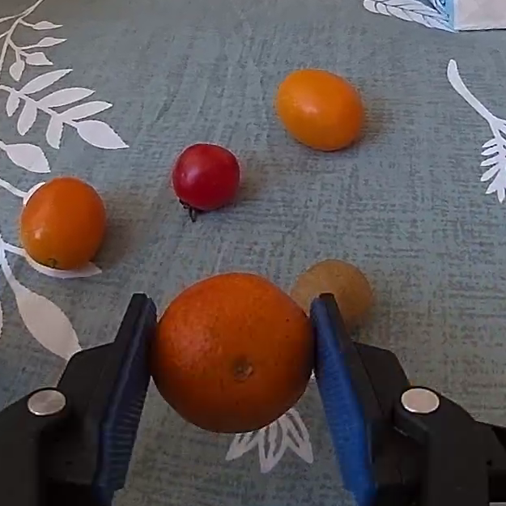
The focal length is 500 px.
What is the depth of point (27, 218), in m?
0.198
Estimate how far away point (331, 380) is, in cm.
9.3
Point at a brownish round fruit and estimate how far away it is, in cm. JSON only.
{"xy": [231, 356], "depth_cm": 10.2}
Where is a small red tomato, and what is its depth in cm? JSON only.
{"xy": [204, 177], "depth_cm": 20.8}
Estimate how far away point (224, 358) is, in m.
0.102
